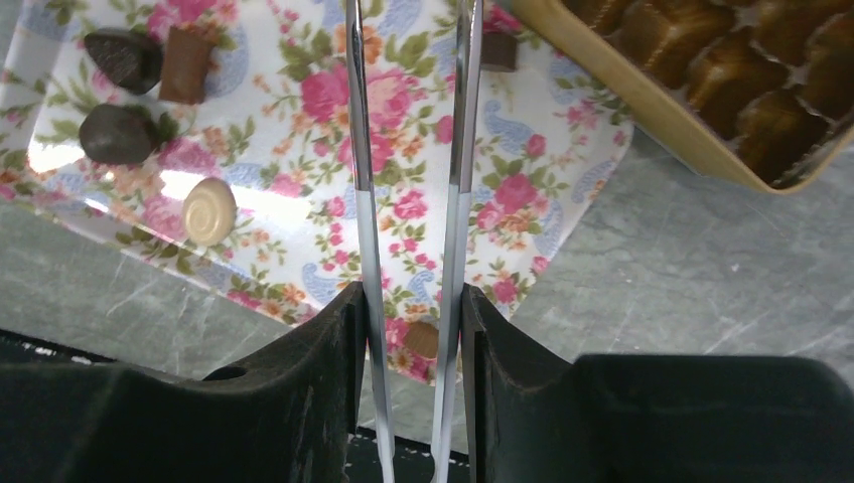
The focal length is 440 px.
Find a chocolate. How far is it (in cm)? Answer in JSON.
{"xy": [120, 141], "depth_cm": 21.5}
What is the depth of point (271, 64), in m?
0.230
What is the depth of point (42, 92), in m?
0.223
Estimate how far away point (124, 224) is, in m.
0.249
